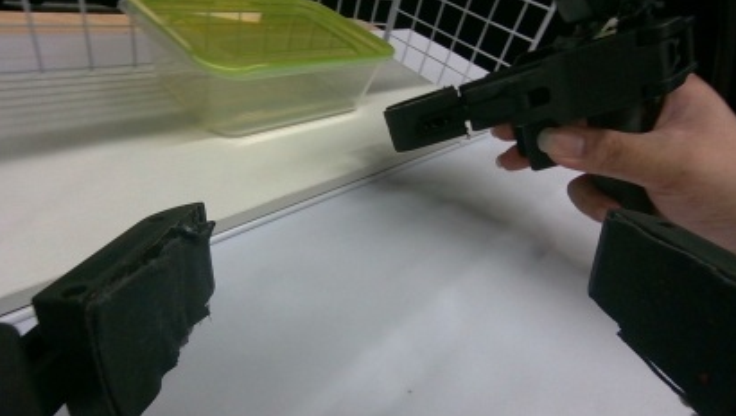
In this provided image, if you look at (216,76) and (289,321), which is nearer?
(289,321)

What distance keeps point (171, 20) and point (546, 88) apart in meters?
0.23

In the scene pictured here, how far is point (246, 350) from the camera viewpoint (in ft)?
0.51

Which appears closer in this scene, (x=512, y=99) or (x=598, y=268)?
(x=598, y=268)

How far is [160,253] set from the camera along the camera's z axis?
6.9 centimetres

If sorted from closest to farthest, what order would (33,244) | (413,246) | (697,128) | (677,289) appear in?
(677,289)
(33,244)
(697,128)
(413,246)

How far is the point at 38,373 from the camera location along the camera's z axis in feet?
0.17

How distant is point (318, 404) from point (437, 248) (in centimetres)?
11.6

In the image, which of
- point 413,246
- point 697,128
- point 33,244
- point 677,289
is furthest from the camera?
point 413,246

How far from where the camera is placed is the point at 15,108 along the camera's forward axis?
0.660 feet

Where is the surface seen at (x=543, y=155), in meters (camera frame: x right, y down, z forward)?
(0.087, -0.026, 0.194)

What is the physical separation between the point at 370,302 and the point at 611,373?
127 mm

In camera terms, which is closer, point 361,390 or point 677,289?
point 677,289

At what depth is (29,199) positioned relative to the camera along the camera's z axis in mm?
162

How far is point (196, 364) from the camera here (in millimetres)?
144

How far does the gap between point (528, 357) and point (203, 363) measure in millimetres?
147

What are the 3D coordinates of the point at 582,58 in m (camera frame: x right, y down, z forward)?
(0.088, -0.062, 0.159)

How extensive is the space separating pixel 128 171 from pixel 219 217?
5.4cm

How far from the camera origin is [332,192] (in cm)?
24.0

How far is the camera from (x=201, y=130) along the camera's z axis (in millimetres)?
233

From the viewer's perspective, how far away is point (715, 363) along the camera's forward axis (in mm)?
65

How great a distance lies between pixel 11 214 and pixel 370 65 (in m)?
0.21

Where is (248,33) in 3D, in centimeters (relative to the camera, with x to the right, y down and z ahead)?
(-9.1, -13.4, 29.5)
